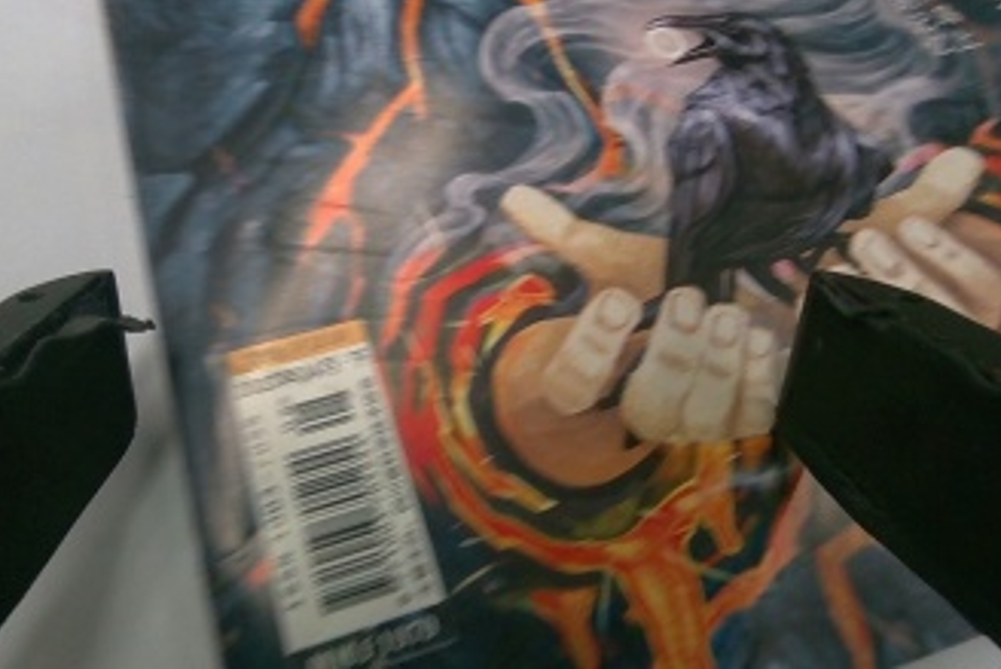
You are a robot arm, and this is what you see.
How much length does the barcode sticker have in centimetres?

~3.9 cm

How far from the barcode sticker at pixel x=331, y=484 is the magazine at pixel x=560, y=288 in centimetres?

~4.4 cm

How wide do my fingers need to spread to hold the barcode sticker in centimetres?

~2.0 cm

